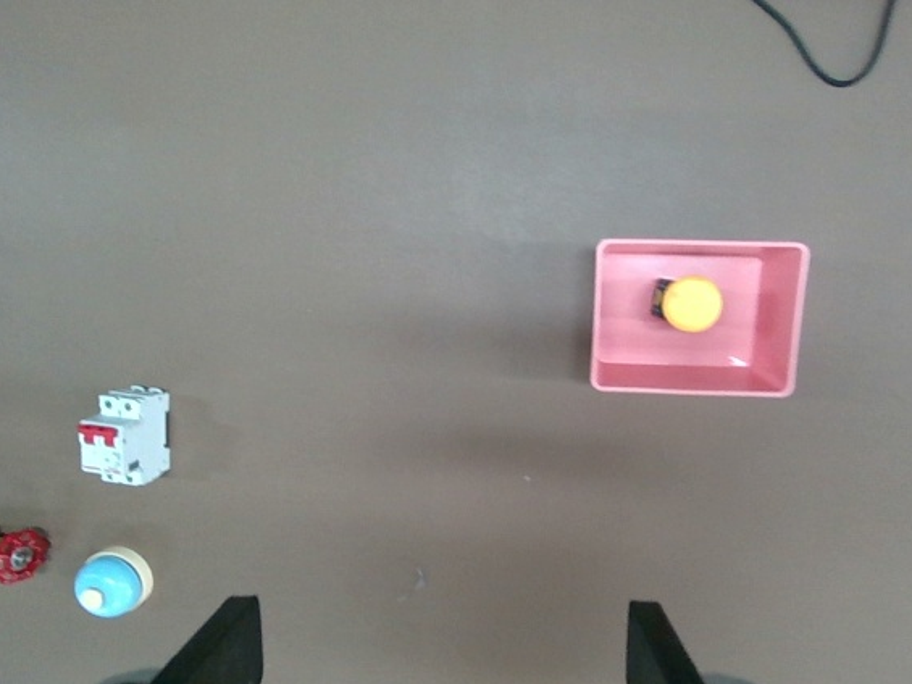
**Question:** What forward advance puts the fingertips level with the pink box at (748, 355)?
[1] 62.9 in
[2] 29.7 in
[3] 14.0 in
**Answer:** 3

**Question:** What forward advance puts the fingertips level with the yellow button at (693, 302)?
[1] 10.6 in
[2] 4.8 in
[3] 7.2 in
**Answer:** 1

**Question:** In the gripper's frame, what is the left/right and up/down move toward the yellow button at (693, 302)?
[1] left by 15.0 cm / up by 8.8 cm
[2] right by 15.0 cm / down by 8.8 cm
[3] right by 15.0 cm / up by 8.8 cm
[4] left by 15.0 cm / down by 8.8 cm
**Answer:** 3

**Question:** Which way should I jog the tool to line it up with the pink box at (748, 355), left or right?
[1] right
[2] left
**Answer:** 1

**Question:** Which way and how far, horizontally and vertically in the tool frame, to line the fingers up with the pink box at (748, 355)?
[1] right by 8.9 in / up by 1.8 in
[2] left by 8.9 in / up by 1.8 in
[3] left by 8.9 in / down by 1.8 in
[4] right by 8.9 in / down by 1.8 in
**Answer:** 1

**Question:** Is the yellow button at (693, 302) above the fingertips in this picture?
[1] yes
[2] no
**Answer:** 1

